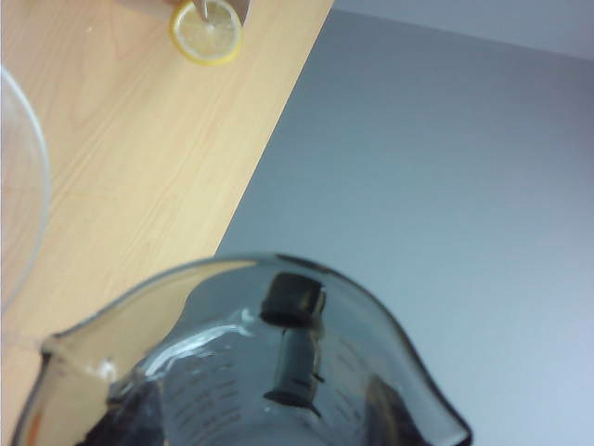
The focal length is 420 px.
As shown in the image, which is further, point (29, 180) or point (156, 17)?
point (156, 17)

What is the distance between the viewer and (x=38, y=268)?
35.2 cm

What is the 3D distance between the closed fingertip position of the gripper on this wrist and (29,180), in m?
0.30

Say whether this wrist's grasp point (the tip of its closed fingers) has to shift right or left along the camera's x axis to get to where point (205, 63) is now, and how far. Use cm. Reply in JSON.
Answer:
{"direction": "left", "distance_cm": 6.3}

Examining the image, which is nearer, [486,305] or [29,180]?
[29,180]

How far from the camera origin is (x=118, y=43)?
36.1 centimetres

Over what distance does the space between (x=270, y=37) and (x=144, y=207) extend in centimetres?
34.4

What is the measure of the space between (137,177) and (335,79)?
1.65 m

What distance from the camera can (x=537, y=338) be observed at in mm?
1054

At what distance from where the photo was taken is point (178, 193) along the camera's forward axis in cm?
53.1

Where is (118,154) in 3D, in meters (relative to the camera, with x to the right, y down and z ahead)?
(-0.175, -0.064, 0.403)

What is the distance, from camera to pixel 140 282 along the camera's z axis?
50.0 cm

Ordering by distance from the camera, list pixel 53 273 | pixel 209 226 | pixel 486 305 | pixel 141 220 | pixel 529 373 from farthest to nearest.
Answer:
pixel 486 305 > pixel 529 373 > pixel 209 226 > pixel 141 220 > pixel 53 273

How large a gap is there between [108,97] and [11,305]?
0.19m

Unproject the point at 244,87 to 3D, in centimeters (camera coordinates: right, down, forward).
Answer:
(-8.4, -19.4, 61.5)

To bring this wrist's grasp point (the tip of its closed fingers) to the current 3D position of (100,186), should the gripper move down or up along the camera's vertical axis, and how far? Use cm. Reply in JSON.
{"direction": "up", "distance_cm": 7.0}

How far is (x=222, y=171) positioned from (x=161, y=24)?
250 millimetres

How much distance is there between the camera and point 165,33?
41.6 centimetres

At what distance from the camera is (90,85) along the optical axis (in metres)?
0.35

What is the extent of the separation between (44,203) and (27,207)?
0.01 m

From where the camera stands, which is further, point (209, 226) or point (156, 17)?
point (209, 226)

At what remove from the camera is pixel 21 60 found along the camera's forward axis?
0.930 ft

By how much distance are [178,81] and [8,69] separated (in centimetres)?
19.9

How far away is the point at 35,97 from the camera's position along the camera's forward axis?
0.30 m

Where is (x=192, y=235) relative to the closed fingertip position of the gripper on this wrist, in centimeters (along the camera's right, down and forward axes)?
(-14.7, -1.7, 50.2)

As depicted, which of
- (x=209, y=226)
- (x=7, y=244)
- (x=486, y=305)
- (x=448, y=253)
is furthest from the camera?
(x=448, y=253)

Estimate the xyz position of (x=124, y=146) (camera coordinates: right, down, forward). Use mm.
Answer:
(-171, -72, 408)
